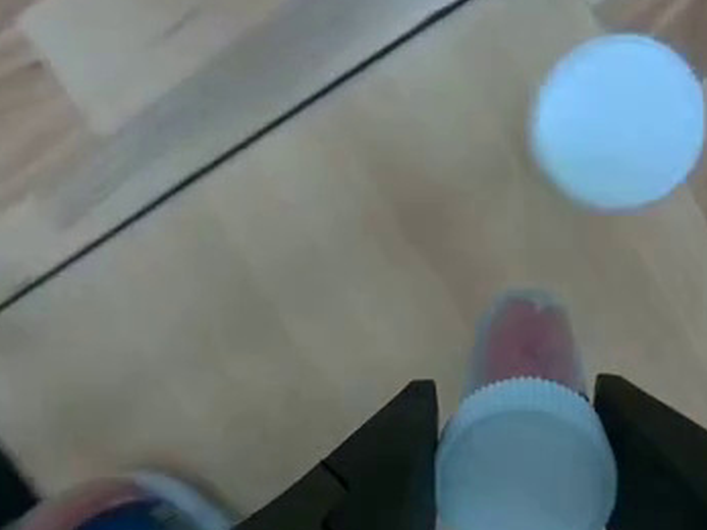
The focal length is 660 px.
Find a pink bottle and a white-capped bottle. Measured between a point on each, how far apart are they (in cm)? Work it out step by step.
Pink bottle: at (522, 339), depth ≈ 11.9 cm
White-capped bottle: at (618, 117), depth ≈ 10.1 cm
Difference in the image plane ≈ 3.7 cm
Depth difference = 11.9 − 10.1 = 1.8 cm
Straight-line distance = √(difference in the image plane² + depth difference²) = √(3.7² + 1.8²) = 4.1 cm
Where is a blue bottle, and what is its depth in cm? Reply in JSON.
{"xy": [125, 506], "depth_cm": 17.1}
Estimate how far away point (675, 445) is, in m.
0.07
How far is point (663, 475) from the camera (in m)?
0.07
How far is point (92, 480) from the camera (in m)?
0.18
